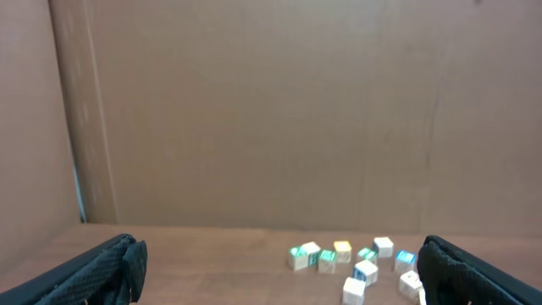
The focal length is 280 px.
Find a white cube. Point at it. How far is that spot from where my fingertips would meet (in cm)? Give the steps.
Where the fingertips would meet: at (268, 250), depth: about 9.5 cm
White cube: at (354, 285), depth: about 45.1 cm
Forward = object depth - fingertip depth = 45.1 - 9.5 = 35.6 cm
Right of the fingertips: about 13.8 cm
Down from the fingertips: about 18.4 cm
Straight-line distance = sqrt(forward^2 + right^2 + down^2) = sqrt(35.6^2 + 13.8^2 + 18.4^2) = 42.4 cm
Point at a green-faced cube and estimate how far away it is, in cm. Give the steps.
Location: (328, 255)
Opposite edges: (325, 272), (328, 251)
Apparent size = sqrt((328 - 325)^2 + (272 - 251)^2) = 21 px
Physical size: about 3.9 cm
Distance = focal length * physical size / apparent size = 280 * 3.9 / 21 = 52.0 cm
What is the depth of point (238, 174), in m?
0.67
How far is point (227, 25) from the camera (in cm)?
59.3
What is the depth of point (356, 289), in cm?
44.3
